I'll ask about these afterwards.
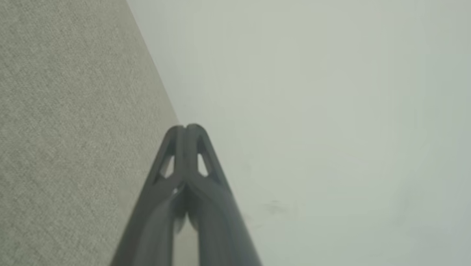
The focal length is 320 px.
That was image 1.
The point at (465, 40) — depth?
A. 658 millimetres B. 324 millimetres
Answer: A
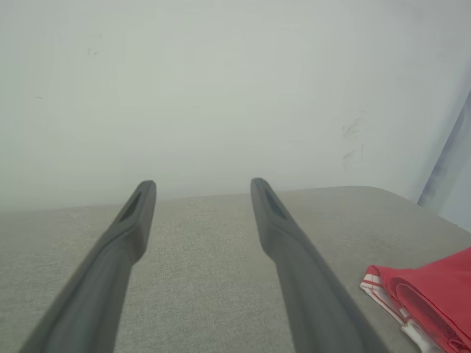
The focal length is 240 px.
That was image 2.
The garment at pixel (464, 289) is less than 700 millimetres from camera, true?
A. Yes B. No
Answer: A
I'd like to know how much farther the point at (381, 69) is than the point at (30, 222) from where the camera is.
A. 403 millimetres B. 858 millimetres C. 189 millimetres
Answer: A
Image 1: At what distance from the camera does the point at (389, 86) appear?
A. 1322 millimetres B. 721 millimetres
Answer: B
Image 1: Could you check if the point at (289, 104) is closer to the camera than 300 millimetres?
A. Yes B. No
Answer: B
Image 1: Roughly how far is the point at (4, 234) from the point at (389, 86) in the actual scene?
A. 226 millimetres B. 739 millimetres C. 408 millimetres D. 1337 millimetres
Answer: B
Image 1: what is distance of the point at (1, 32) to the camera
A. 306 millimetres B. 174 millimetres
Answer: B
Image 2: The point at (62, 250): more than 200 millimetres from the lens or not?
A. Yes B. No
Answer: A
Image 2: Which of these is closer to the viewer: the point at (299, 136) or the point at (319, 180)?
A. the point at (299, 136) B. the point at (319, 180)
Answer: A
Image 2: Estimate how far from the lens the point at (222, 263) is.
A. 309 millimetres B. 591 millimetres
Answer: A
